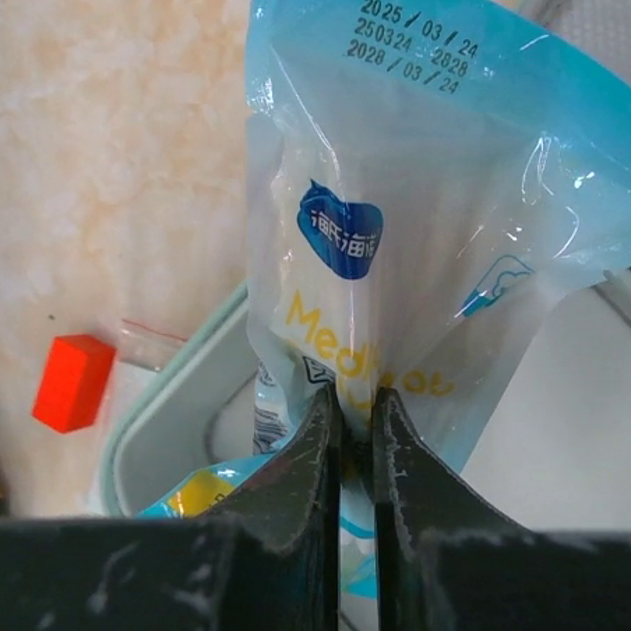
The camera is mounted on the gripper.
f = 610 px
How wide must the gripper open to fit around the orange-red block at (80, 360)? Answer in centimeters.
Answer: Roughly 3.2 centimetres
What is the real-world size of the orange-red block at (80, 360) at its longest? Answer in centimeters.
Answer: Roughly 5.5 centimetres
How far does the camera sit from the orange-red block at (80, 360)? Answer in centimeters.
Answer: Roughly 33.2 centimetres
